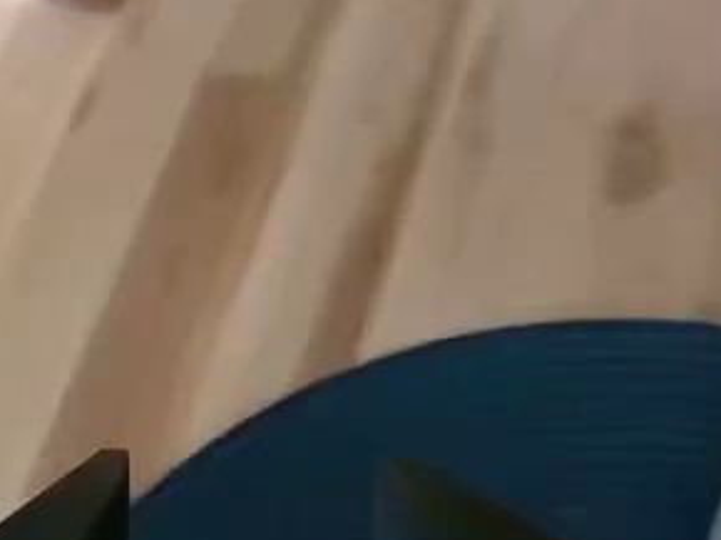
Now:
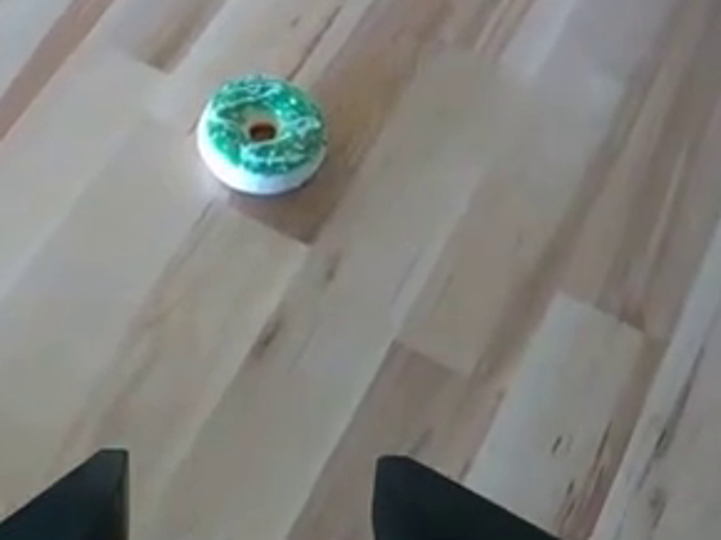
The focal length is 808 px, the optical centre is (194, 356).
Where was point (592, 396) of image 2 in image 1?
[402, 63]
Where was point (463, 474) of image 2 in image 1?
[280, 175]
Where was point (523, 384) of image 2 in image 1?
[332, 72]
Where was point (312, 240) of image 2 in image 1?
[119, 6]
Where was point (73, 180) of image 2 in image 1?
out of view
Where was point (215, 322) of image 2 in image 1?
[36, 101]
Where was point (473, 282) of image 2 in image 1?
out of view
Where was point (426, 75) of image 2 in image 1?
out of view
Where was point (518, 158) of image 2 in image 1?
out of view
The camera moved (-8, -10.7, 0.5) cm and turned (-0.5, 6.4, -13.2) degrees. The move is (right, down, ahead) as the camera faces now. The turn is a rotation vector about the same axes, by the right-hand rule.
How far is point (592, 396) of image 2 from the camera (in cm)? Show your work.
Same point in image 1: (402, 63)
Lens distortion: small
With the camera's turn undone = (402, 63) rotated by (0.5, -6.4, 13.2) degrees = (369, 107)
Shift in y = 107 - 396 = -289 px
Pixels from centre = 107 - 356 = -249 px
Depth = (focal length * move down - pixels from centre * move ahead) / shift = (808 * (-10.7) - (-249) * 0.5) / (-289) = (-8645.6 - (-124.5)) / (-289) = -8521.1 / (-289) = 29.5 cm
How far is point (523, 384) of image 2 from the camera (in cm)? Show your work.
Same point in image 1: (332, 72)
Lens distortion: small
With the camera's turn undone = (332, 72) rotated by (0.5, -6.4, 13.2) degrees = (302, 97)
Shift in y = 97 - 384 = -287 px
Pixels from centre = 97 - 356 = -259 px
Depth = (focal length * move down - pixels from centre * move ahead) / shift = (808 * (-10.7) - (-259) * 0.5) / (-287) = (-8645.6 - (-129.5)) / (-287) = -8516.1 / (-287) = 29.7 cm
